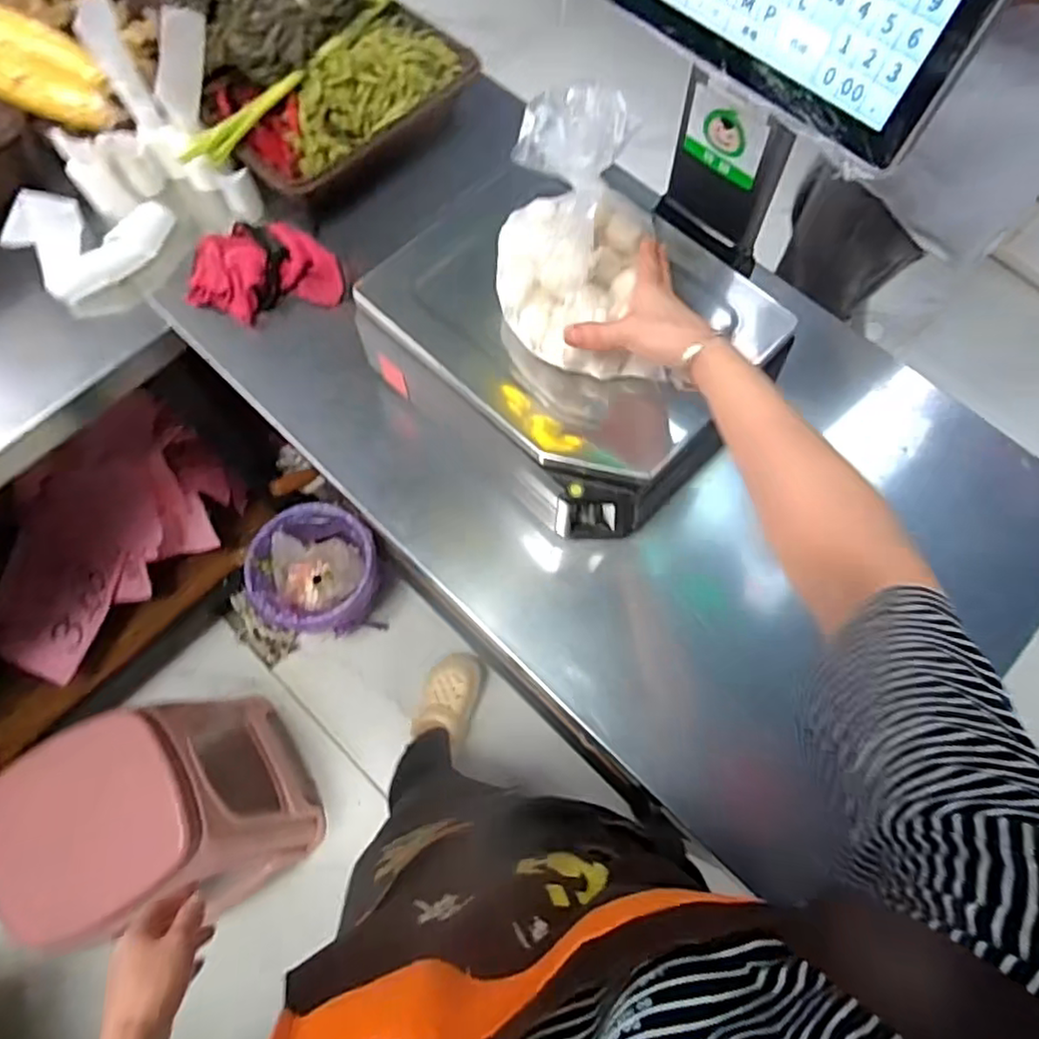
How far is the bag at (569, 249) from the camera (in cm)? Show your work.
Edge pixels: (555, 87), (588, 376)
Physical span ≈ 24.7 cm
Apparent span = √((588 − 555)² + (376 − 87)²) = 291 px
Focal length ≈ 660 px
Depth = focal length × physical span ÷ apparent span = 660 × 24.7 ÷ 291 = 56.0 cm
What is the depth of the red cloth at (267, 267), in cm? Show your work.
Edge pixels: (186, 300), (342, 265)
Physical span ≈ 20.5 cm
Apparent span = √((342 − 186)² + (300 − 265)²) = 160 px
Depth = focal length × physical span ÷ apparent span = 660 × 20.5 ÷ 160 = 84.6 cm
